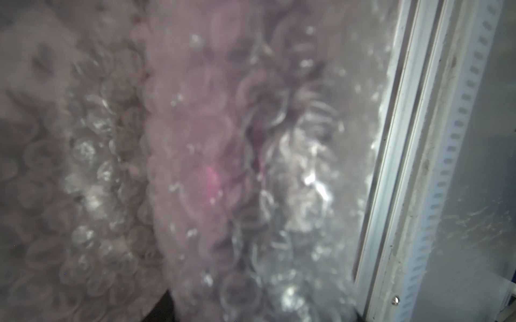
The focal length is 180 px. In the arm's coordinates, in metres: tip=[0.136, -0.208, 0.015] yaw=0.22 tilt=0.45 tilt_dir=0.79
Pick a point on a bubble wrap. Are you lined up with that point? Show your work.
Bubble wrap: pixel (54, 160)
Going straight down, the gripper lands at: (248, 255)
Gap right in the image ≈ -0.070 m
Gap up in the image ≈ 0.058 m
Image right, in the arm's axes = (cos(yaw), sin(yaw)) = (cos(0.22), sin(0.22)) = (0.976, 0.218)
Image up, in the arm's axes = (-sin(yaw), cos(yaw)) = (-0.218, 0.976)
Move = gap right × image right + gap up × image up = -0.070 × (0.976, 0.218) + 0.058 × (-0.218, 0.976) = (-0.081, 0.041) m
Goal = tip + move = (0.136, -0.208) + (-0.081, 0.041) = (0.055, -0.167) m
Length of the move = √((-0.081)² + 0.041²) = 0.091 m
Lined up (within 0.02 m)? 0.091 ≥ 0.02, so no
